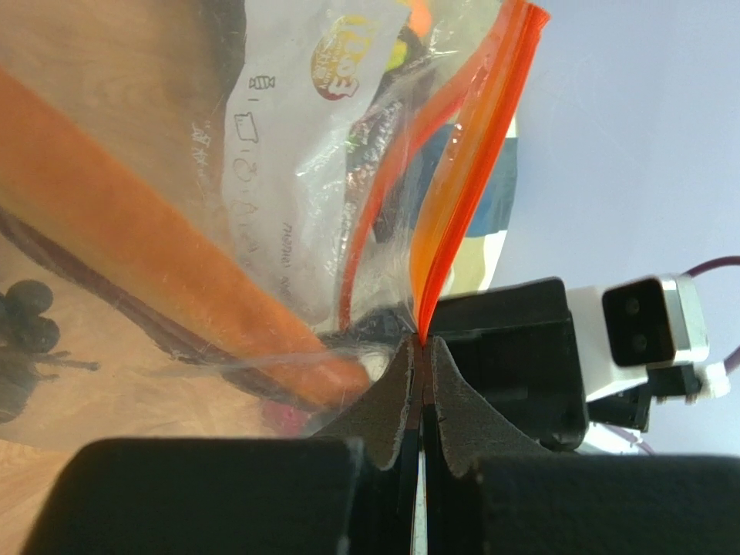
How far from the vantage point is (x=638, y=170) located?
2.747 feet

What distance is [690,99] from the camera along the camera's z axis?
77.9cm

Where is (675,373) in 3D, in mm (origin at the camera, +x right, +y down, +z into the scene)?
(150, 47, 229)

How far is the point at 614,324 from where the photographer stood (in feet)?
0.796

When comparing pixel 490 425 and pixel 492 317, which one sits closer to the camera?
pixel 490 425

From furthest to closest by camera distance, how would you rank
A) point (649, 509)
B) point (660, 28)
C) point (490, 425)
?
1. point (660, 28)
2. point (490, 425)
3. point (649, 509)

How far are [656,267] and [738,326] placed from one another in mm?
176

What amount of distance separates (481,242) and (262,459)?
30.75 inches

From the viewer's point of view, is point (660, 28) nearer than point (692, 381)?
No

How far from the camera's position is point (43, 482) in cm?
32.9

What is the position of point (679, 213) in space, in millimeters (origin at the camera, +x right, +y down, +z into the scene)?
(547, -114, 827)

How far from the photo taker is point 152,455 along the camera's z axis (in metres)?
0.034

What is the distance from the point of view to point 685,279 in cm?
22.8

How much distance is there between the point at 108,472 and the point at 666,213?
38.45 inches

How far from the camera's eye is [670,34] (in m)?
0.773

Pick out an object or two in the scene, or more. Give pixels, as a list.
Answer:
- orange zipper (469, 174)

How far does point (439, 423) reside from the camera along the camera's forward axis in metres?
0.082

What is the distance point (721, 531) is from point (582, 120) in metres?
0.948
